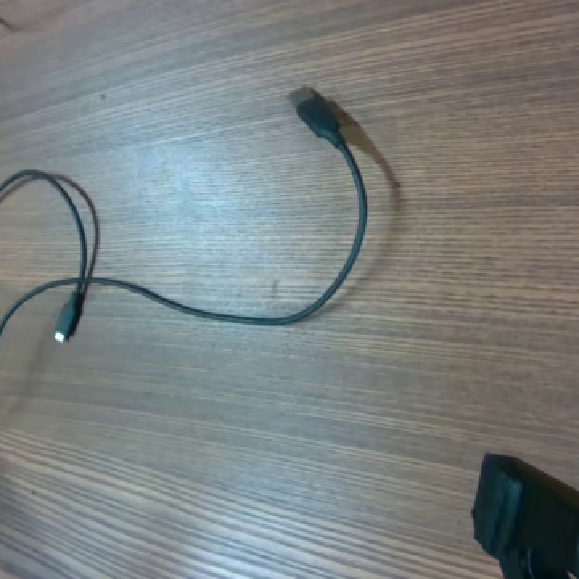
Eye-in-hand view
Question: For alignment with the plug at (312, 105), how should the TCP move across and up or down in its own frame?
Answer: 41 millimeters to the right, 43 millimeters up

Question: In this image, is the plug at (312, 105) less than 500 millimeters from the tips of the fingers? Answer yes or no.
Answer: yes

